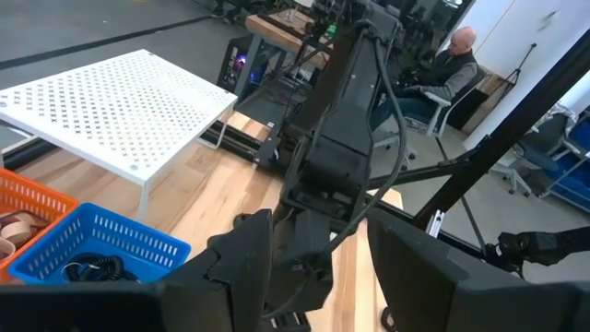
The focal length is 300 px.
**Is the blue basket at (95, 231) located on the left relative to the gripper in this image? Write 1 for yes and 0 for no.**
1

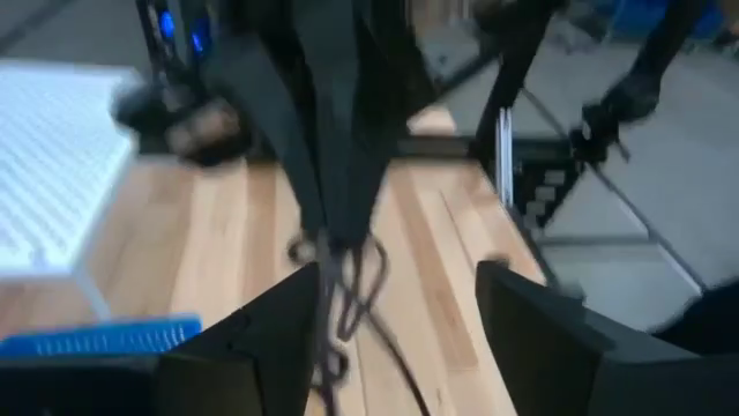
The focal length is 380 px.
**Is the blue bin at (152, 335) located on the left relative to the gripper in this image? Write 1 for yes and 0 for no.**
1

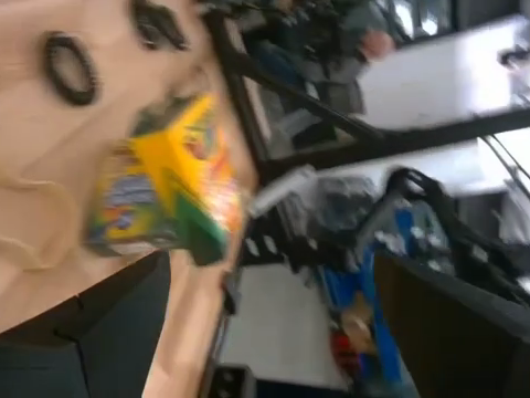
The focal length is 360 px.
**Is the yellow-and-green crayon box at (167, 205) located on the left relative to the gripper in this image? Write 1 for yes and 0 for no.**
1

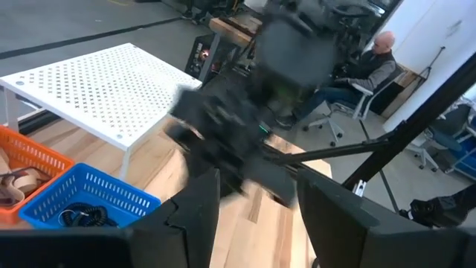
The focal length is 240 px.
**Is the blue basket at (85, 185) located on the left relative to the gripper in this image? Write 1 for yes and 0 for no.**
1

